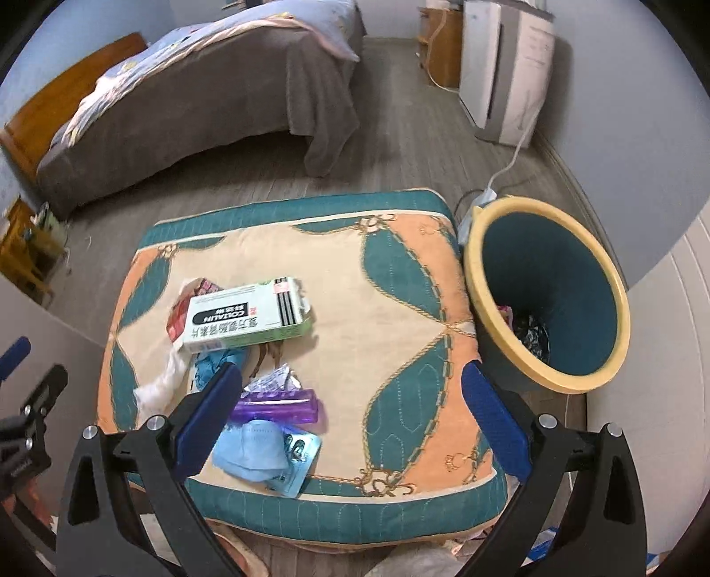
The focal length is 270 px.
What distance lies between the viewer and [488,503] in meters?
0.171

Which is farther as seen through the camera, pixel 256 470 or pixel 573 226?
pixel 573 226

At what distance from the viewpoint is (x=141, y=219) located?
31.87 inches

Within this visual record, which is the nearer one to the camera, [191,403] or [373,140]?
[191,403]

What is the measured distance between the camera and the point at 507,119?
0.725m

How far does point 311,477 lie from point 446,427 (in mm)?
132

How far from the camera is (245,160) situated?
87.3 centimetres

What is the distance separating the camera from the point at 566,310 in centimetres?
34.8

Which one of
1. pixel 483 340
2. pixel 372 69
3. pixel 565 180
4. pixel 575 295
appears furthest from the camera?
pixel 372 69

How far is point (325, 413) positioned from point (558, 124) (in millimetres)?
1099

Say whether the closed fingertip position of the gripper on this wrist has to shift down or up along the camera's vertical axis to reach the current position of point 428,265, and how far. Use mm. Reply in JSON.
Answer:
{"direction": "up", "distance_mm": 65}

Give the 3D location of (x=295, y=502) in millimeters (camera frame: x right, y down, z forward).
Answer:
(-52, 196, 193)

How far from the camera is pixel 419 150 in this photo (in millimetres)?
807

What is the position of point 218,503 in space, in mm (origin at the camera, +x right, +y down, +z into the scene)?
(-137, 219, 191)

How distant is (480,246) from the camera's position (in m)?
0.262

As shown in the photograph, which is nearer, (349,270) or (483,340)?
(483,340)

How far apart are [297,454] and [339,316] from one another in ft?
0.487

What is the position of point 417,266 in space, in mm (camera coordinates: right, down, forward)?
(75, -27, 305)

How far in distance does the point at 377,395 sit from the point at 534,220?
312 mm

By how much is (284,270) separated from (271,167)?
662 mm

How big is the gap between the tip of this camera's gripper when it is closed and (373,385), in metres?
0.130

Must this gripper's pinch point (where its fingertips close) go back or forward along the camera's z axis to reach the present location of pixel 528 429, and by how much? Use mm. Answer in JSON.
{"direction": "back", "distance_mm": 70}

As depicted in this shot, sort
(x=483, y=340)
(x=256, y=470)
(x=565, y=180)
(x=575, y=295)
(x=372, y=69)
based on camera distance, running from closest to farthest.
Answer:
(x=256, y=470) → (x=483, y=340) → (x=575, y=295) → (x=565, y=180) → (x=372, y=69)

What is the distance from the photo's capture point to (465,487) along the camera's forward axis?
0.184 metres

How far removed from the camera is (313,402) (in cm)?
23.0

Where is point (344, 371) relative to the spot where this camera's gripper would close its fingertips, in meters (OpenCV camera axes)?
(-0.008, 0.042, 0.130)

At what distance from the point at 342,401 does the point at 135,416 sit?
279 mm
